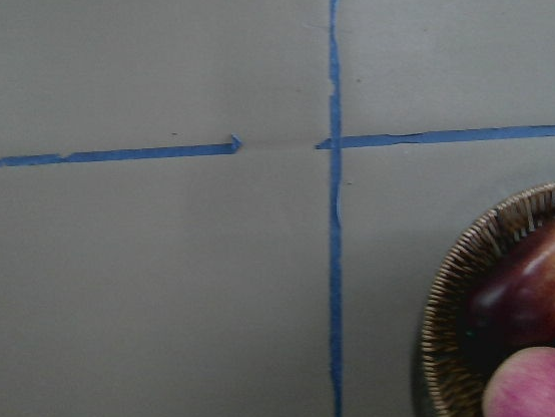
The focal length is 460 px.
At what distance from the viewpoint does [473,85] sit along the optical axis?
39.5 centimetres

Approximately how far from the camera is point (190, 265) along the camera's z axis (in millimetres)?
412

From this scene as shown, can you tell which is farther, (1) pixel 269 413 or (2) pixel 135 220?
(2) pixel 135 220

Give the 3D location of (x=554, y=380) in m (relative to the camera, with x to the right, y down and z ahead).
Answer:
(0.164, 0.102, 0.273)

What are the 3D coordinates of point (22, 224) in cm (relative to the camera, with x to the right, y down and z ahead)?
(-24.8, 1.5, 45.1)

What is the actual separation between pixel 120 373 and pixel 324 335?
7.11 inches

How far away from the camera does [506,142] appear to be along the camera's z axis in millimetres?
381

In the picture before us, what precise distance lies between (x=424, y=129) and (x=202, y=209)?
0.207 m

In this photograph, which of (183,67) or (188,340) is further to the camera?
(183,67)

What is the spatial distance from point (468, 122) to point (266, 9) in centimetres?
21.7

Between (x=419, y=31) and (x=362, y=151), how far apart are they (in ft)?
0.402

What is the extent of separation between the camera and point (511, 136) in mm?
382

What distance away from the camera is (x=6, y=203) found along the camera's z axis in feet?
1.506

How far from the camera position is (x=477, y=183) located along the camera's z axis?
0.379 m

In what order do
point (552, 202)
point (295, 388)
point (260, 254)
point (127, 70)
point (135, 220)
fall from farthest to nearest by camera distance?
point (127, 70) → point (135, 220) → point (260, 254) → point (295, 388) → point (552, 202)

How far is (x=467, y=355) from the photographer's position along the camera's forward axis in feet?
1.129

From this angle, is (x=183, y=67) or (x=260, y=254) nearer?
(x=260, y=254)

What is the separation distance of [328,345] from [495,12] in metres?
0.323

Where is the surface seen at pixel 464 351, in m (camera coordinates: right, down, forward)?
(0.138, 0.106, 0.343)

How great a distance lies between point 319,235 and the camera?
39.6cm

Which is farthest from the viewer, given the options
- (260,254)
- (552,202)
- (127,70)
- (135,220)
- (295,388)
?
(127,70)

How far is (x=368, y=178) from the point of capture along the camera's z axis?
397 millimetres

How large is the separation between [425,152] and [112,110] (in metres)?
0.299
